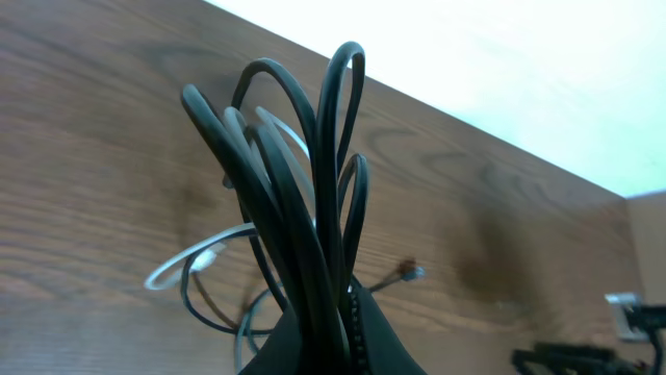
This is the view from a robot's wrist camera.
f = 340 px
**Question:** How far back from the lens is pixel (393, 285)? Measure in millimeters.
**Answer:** 443

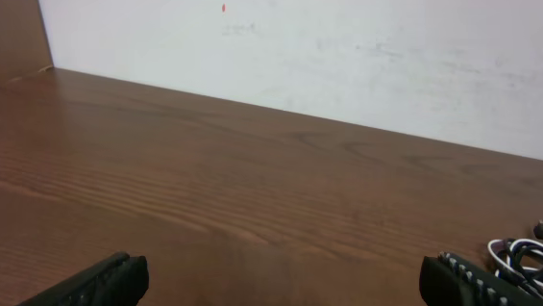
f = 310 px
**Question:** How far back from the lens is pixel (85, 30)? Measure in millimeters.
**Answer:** 615

